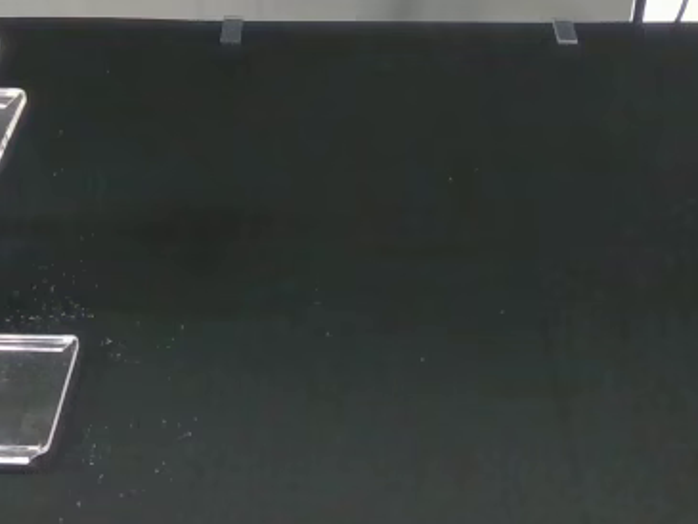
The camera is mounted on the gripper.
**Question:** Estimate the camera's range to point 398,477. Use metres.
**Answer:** 0.644

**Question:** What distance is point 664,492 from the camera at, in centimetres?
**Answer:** 64.1

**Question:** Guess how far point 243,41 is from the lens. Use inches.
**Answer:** 40.6

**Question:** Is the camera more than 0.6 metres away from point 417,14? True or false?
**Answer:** True

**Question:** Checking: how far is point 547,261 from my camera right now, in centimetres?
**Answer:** 79.9

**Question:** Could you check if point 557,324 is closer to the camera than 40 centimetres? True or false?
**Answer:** False

